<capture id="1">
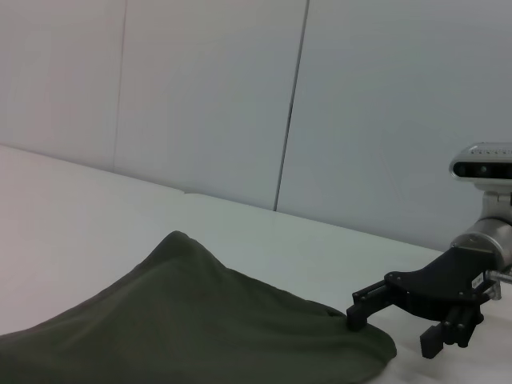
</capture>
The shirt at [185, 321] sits 0.445m from the camera.
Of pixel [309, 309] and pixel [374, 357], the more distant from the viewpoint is pixel [309, 309].
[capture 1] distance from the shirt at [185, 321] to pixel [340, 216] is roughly 0.495m
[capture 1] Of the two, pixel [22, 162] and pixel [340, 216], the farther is pixel [22, 162].
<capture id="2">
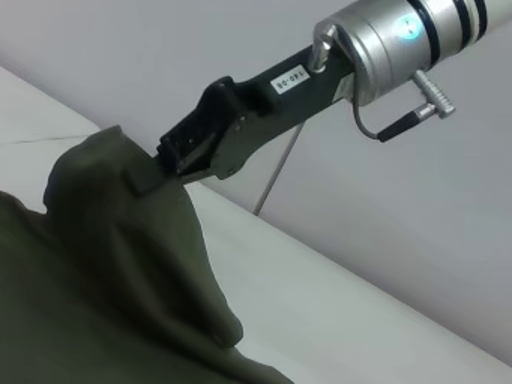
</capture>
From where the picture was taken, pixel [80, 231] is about 0.588m away.
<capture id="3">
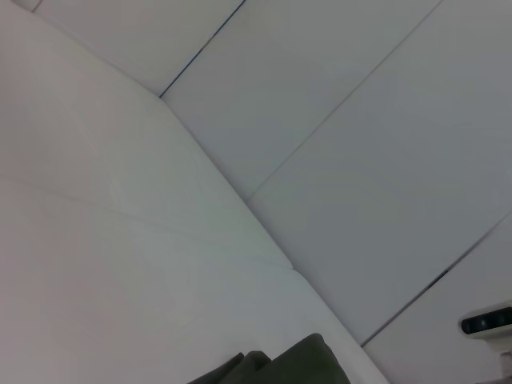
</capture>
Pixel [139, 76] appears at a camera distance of 1.142m.
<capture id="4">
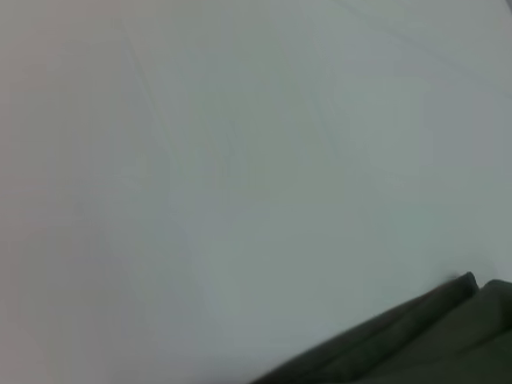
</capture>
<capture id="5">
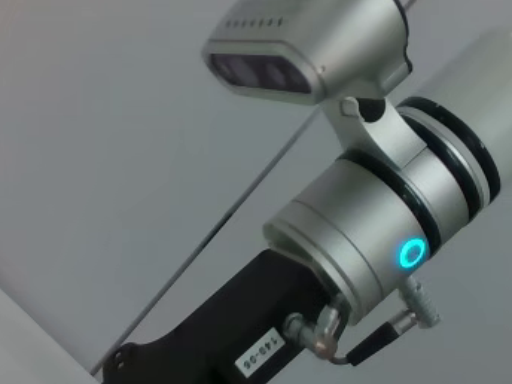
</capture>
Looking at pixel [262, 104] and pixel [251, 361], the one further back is pixel [262, 104].
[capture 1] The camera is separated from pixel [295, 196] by 0.907m.
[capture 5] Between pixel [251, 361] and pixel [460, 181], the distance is 0.116m.
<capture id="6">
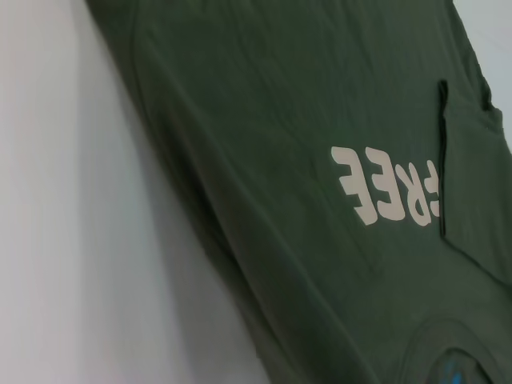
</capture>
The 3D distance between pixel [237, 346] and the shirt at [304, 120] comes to 0.148m.
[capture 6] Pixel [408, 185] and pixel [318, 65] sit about 0.116m from each other.
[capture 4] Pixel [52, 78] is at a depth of 0.238m.
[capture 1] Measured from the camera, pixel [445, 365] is 0.441m away.
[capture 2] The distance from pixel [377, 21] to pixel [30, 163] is 0.350m.
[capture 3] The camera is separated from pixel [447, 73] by 0.906m.
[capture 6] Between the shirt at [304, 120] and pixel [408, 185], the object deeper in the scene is pixel [408, 185].
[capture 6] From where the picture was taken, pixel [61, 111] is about 0.192m away.
